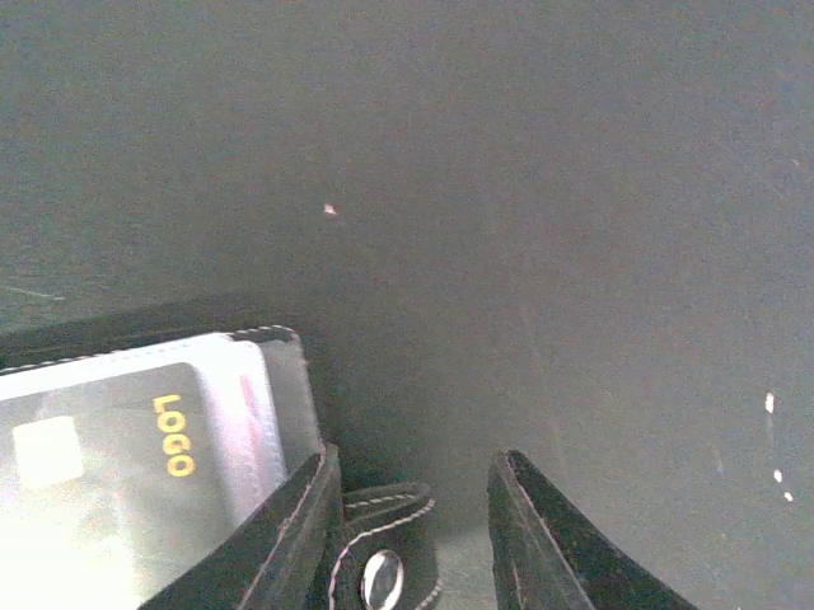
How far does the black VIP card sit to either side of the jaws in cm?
5.9 cm to the left, roughly.

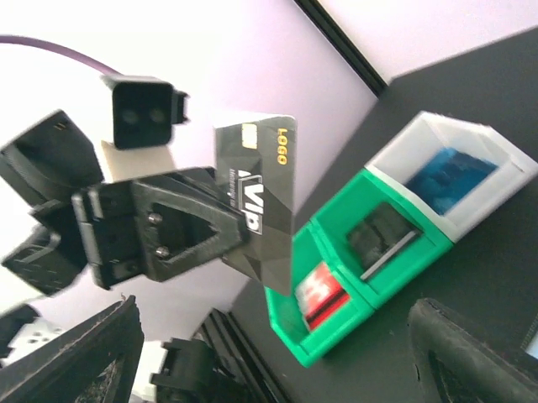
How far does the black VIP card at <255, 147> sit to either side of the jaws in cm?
0.9 cm to the left, roughly.

